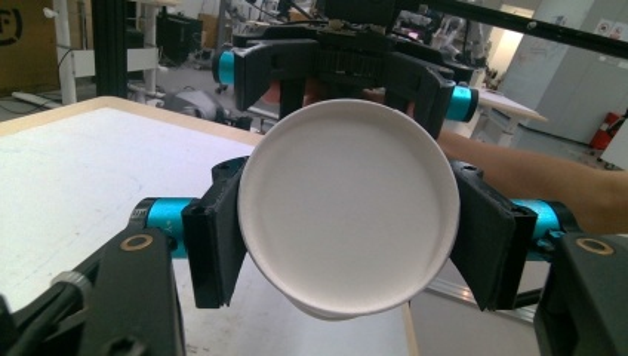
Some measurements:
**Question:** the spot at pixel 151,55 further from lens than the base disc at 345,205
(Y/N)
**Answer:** Y

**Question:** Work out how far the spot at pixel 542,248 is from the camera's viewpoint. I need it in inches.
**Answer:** 3.0in

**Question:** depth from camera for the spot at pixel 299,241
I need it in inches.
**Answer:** 3.2in

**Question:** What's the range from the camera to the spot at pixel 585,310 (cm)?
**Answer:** 5.4cm

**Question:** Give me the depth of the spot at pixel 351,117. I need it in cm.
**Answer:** 8.6cm

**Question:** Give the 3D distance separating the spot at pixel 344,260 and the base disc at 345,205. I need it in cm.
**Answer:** 1.4cm

